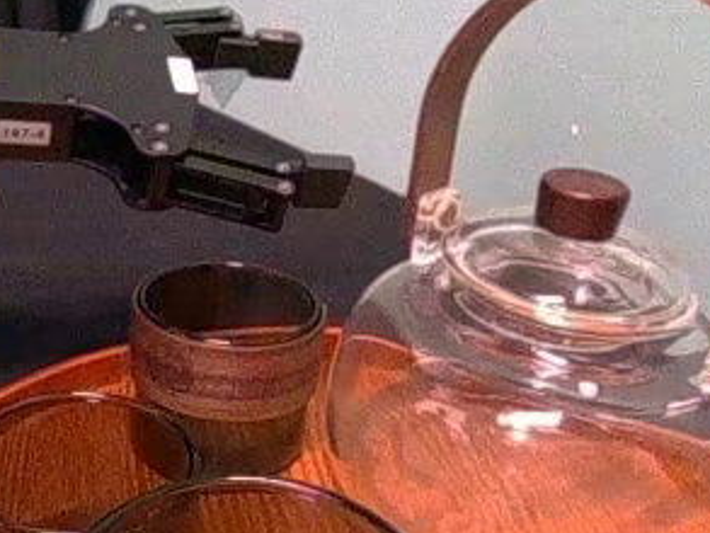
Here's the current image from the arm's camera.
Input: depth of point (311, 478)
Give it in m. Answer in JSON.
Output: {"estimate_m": 0.352}
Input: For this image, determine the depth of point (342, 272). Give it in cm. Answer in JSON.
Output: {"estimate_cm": 54.9}
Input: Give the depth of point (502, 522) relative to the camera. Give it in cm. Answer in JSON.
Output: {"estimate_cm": 29.3}
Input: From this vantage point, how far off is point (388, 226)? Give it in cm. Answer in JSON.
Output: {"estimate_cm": 62.9}
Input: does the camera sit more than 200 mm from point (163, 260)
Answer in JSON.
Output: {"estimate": true}
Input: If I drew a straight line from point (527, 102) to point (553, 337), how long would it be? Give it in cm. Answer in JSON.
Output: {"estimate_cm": 33.2}
